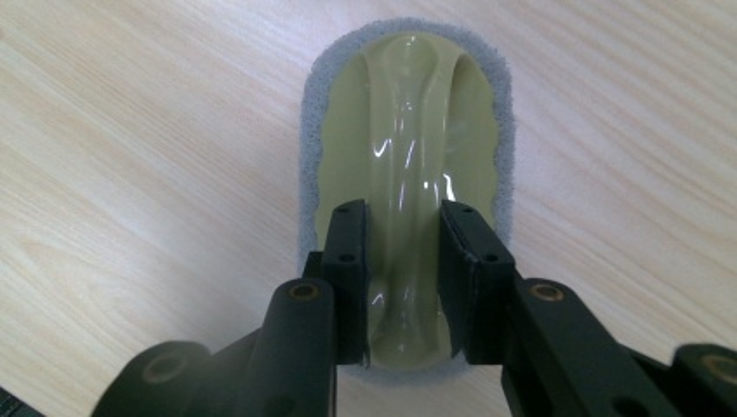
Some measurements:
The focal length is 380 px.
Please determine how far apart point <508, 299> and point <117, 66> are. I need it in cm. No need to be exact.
19 cm
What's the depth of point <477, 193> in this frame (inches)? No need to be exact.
5 in
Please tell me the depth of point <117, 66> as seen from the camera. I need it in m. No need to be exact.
0.17 m
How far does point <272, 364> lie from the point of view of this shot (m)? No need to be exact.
0.06 m
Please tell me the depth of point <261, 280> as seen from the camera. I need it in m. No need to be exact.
0.18 m
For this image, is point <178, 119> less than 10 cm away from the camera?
No
